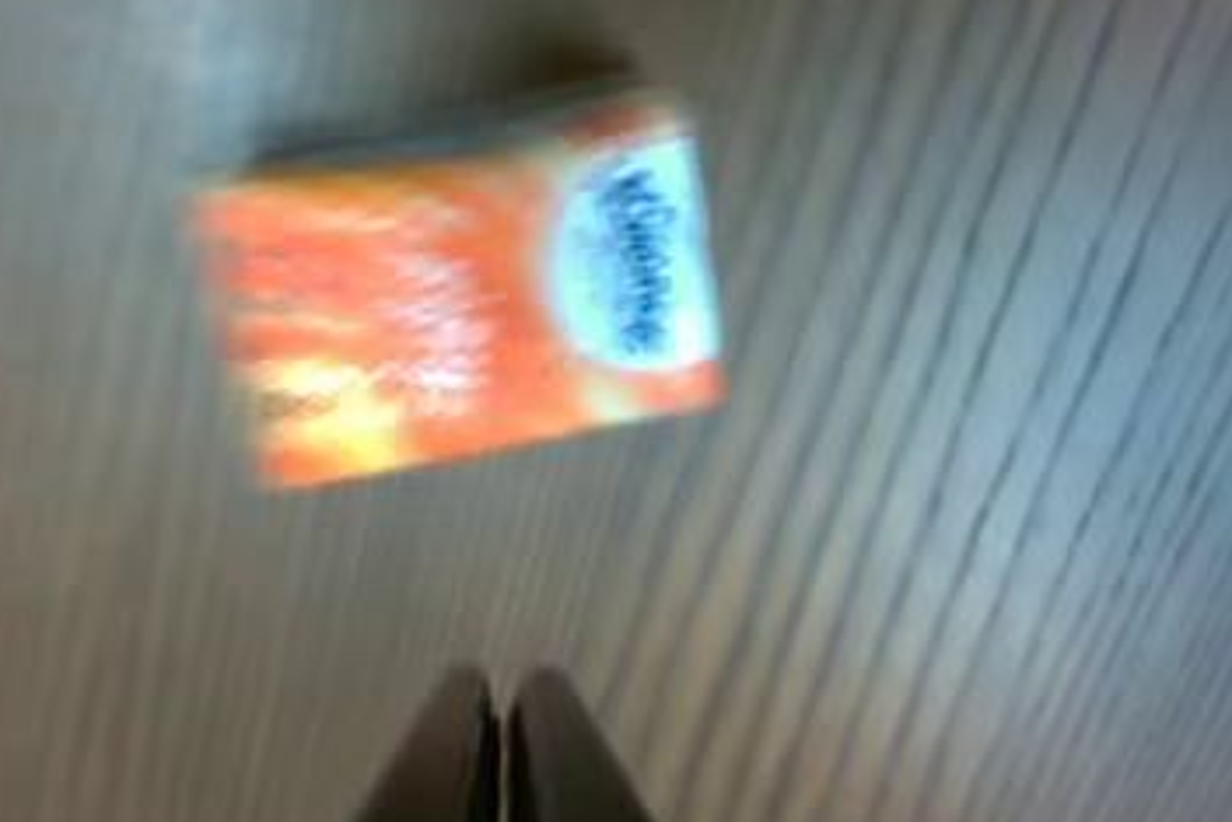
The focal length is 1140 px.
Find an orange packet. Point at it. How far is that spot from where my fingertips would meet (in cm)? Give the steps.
Where the fingertips would meet: at (494, 730), depth ≈ 9.5 cm
Orange packet: at (463, 299), depth ≈ 17.1 cm
Ahead = object depth - fingertip depth = 17.1 - 9.5 = 7.6 cm
Right of the fingertips ≈ -0.5 cm
Down from the fingertips ≈ -3.7 cm
Distance = √(ahead² + right² + down²) = √(7.6² + (-0.5)² + (-3.7)²) = 8.5 cm
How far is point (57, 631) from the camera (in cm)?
21.4
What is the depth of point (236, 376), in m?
0.198
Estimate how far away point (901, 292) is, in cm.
19.7
